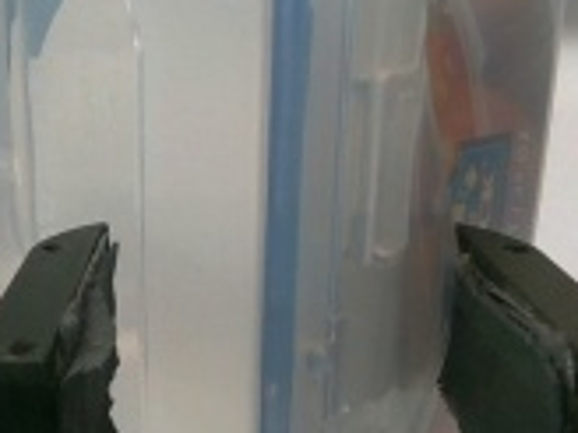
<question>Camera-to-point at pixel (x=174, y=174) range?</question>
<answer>0.097 meters</answer>
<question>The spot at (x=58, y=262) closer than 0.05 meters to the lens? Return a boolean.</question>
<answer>false</answer>
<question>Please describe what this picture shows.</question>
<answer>The picture shows a close, blurry view of clear plastic with a blue strip running down it and some orange material visible at the right, framed by two dark gripper fingers.</answer>
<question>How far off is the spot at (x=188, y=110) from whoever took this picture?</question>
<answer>0.093 meters</answer>
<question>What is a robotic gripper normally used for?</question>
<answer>Grasping and holding objects.</answer>
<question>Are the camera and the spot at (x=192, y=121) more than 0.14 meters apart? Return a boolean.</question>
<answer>false</answer>
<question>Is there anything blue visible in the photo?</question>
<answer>Yes, there is.</answer>
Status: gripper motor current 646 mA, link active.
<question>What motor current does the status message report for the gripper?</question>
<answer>The reported gripper motor current is 646 mA.</answer>
